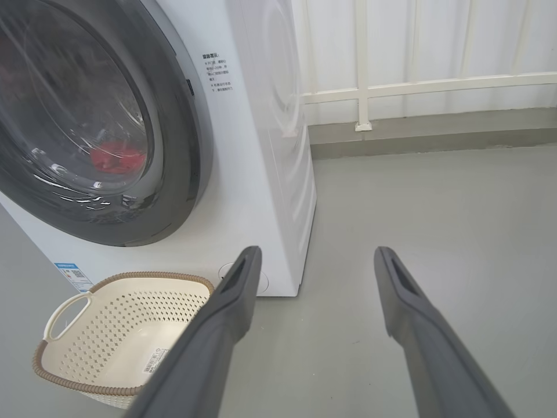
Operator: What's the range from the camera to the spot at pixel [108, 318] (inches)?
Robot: 26.0 in or so.
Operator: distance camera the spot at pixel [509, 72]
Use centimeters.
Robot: About 115.1 cm.
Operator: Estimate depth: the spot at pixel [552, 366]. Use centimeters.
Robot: Estimated at 41.9 cm.
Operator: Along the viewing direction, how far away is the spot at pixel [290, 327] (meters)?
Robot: 0.619 m or so.
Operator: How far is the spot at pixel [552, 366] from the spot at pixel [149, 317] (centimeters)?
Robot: roughly 84.5 cm
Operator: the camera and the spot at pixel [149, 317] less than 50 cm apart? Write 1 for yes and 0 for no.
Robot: 0
